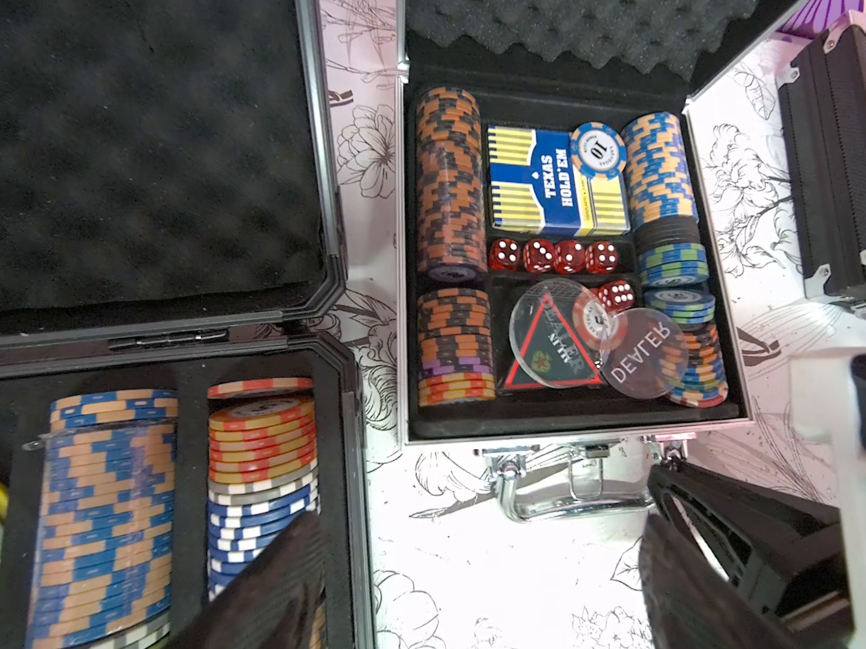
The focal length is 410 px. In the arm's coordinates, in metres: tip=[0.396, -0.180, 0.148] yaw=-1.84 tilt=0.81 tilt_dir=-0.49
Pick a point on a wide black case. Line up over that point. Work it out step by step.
Wide black case: pixel (125, 110)
Going straight down, the gripper lands at: (427, 487)
Error right in the image ≈ -0.129 m
Error up in the image ≈ 0.132 m
Image right, in the arm's axes = (cos(yaw), sin(yaw)) = (cos(-1.84), sin(-1.84)) = (-0.266, -0.964)
Image up, in the arm's axes = (-sin(yaw), cos(yaw)) = (0.964, -0.266)
Move = error right × image right + error up × image up = -0.129 × (-0.266, -0.964) + 0.132 × (0.964, -0.266) = (0.162, 0.089) m
Goal = tip + move = (0.396, -0.180) + (0.162, 0.089) = (0.558, -0.091) m
Length of the move = √(0.162² + 0.089²) = 0.185 m
Lined up to begin with (within 0.02 m)? 0.185 ≥ 0.02, so no
